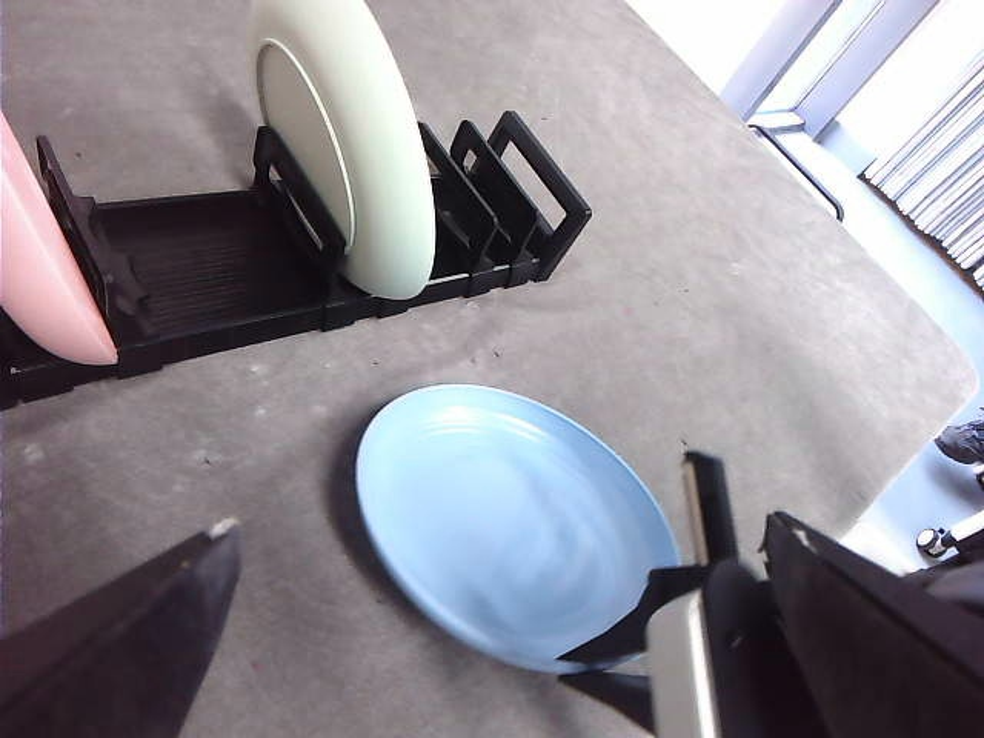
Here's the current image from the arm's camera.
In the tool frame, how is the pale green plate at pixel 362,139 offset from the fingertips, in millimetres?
Left 68 mm, up 57 mm, forward 245 mm

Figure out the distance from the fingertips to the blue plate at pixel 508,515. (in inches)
12.2 in

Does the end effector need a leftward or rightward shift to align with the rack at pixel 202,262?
Left

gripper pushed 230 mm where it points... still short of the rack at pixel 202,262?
Yes

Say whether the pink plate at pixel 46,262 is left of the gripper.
Yes

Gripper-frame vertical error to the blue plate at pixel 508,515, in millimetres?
Down 163 mm

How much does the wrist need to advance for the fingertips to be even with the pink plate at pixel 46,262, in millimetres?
150 mm

